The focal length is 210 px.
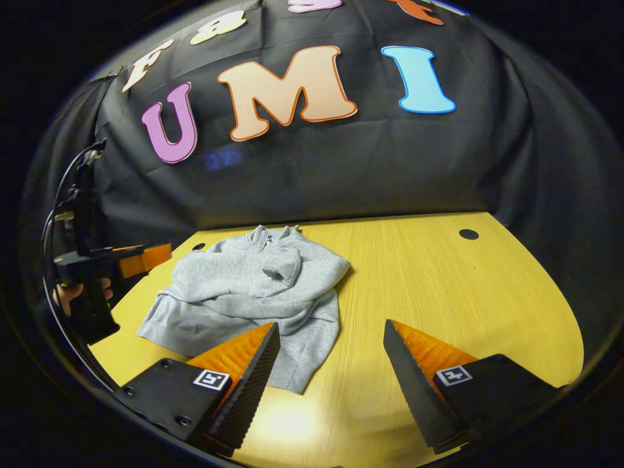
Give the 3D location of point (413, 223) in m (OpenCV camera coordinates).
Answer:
(0.286, -0.034, 0.537)

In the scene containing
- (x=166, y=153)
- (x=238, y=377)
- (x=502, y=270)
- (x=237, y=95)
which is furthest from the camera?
(x=166, y=153)

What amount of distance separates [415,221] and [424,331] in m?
0.385

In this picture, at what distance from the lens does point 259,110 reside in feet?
1.664

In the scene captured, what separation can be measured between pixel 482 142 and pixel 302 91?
1.838ft

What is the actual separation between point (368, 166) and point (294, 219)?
307 mm

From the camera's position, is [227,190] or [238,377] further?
[227,190]

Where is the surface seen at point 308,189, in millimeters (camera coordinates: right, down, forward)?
(-12, -155, 627)

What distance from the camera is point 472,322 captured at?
219 millimetres

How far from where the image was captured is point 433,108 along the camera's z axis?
1.355 ft

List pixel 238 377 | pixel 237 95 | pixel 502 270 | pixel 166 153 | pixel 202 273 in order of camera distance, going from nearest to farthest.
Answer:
1. pixel 238 377
2. pixel 502 270
3. pixel 202 273
4. pixel 237 95
5. pixel 166 153

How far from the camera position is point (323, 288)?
1.111 ft

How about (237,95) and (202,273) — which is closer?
(202,273)

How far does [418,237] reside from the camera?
1.541 feet

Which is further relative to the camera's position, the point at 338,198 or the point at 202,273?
the point at 338,198

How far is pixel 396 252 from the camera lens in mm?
439

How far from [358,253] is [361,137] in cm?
36.2

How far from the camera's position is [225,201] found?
70.0cm

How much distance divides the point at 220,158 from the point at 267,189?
210mm

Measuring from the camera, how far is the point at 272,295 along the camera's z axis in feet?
1.156

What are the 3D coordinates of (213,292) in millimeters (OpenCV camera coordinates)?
(-200, 130, 370)

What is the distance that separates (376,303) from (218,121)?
0.716 m

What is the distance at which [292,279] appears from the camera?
1.177 ft
